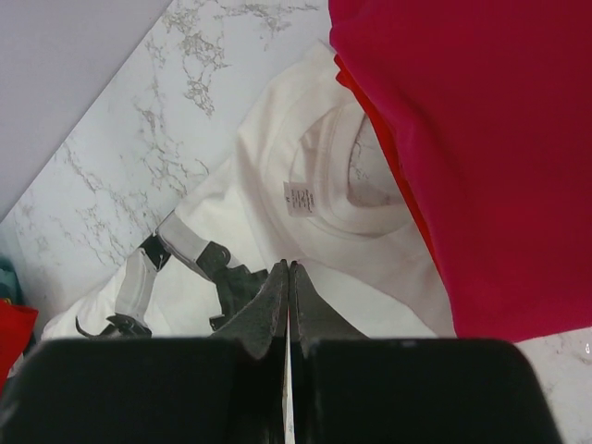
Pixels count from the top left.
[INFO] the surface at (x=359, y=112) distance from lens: 28.1 cm.
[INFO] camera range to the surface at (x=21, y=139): 48.2 cm.
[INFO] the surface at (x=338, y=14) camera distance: 21.0 cm.
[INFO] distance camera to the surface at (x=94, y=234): 49.2 cm.
